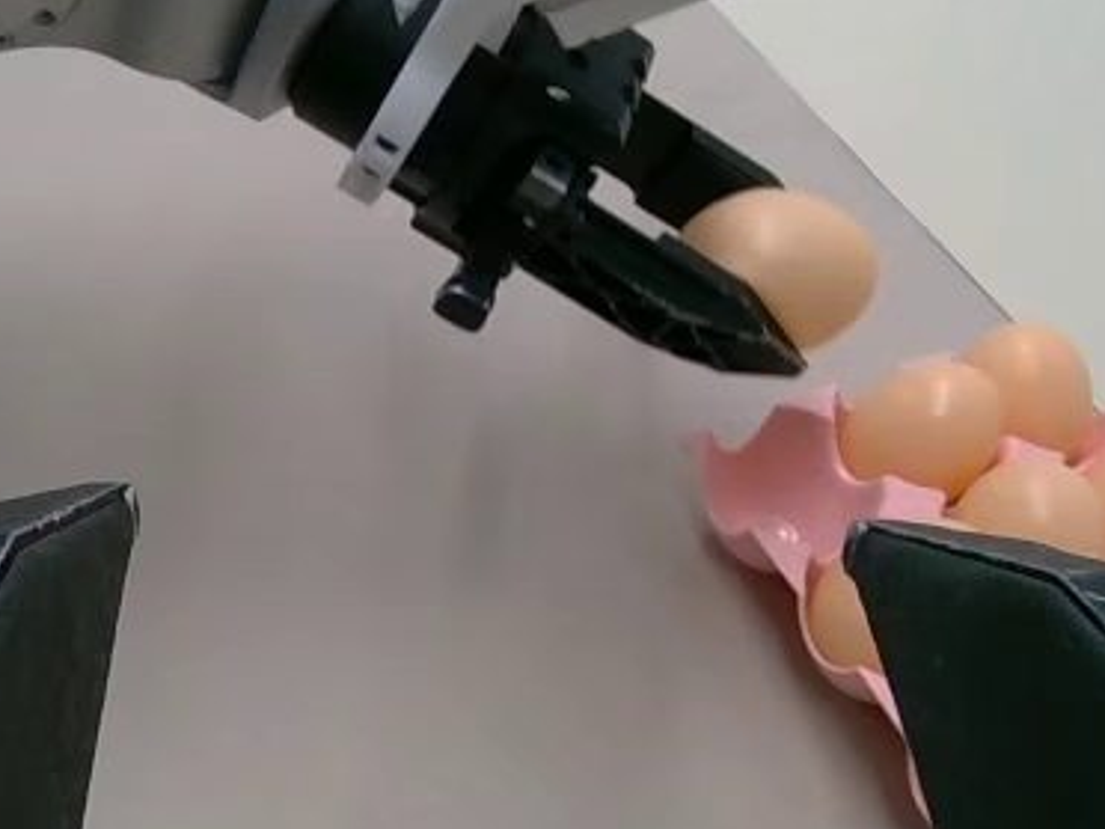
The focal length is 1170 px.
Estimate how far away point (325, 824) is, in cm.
26.8
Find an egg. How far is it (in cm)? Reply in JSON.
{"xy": [794, 248], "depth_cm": 28.8}
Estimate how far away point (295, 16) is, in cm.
25.3
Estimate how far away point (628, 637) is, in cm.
31.2
